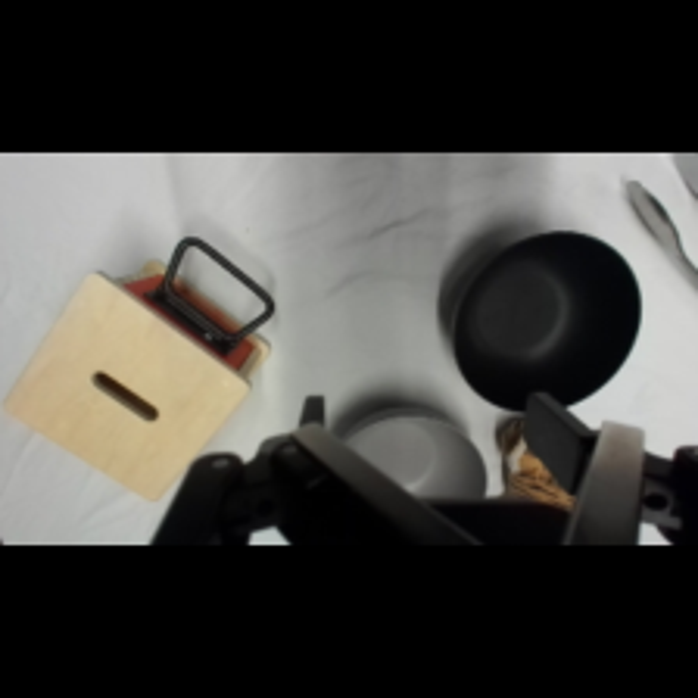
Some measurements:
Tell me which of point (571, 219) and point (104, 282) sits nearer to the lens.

point (104, 282)

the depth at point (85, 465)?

46.5 cm

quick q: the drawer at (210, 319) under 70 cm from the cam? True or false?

true

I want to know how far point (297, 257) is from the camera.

39.2 cm

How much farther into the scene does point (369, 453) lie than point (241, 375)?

13.8 cm

